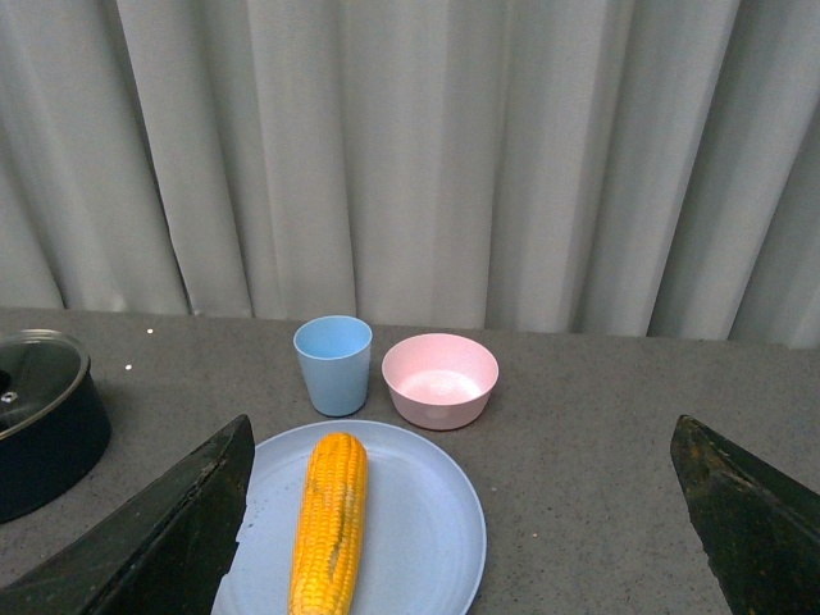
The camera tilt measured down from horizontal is 30°.
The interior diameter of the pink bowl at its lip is 11 centimeters.
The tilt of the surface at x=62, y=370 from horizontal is 59°.
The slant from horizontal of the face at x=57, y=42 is 89°.
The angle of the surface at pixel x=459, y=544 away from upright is 60°.
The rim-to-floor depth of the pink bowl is 4 centimeters.
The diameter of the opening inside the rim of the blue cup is 7 centimeters.
